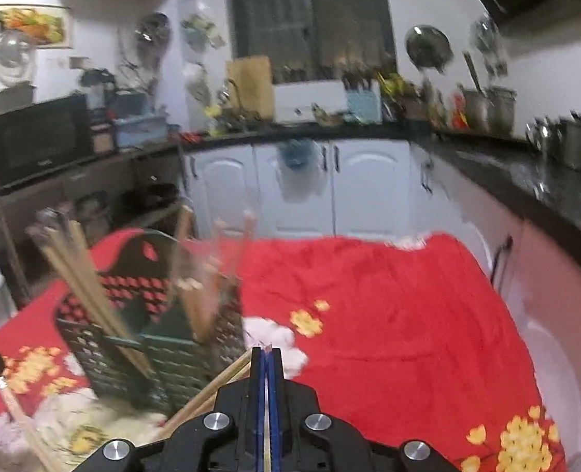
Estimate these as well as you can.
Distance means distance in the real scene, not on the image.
The segment joining pixel <278, 323> and pixel <72, 197> has a length of one thousand five hundred twenty millimetres.
The z-distance from the camera to pixel <278, 323> is three hundred seventy-eight millimetres.
From pixel <376, 375> to pixel <52, 375> it is three hundred ninety-three millimetres.
The distance between the lens and pixel <236, 75> is two thousand thirty millimetres.
The 3D distance between pixel <236, 75> and pixel <460, 43> comes to one thousand five hundred forty-four millimetres.
In camera coordinates, pixel <460, 43> has a depth of one thousand five hundred eighty-one millimetres.
From the viewpoint of this photo, pixel <128, 376> is two hundred forty-seven millimetres away.
